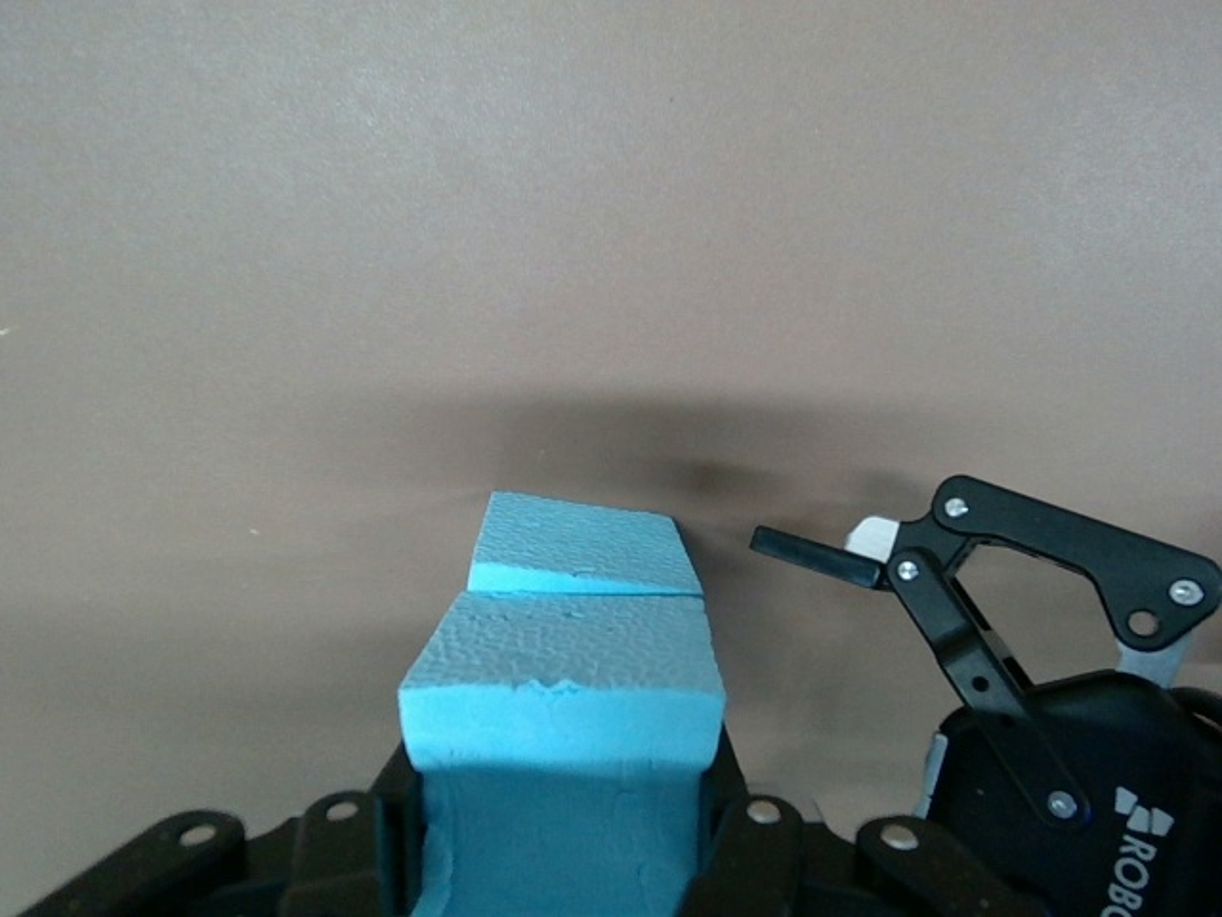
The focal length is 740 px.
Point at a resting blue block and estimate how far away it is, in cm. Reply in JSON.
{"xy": [541, 545], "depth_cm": 19.2}
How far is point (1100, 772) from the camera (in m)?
0.153
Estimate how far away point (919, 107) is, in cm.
21.8
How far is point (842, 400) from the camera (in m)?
0.240
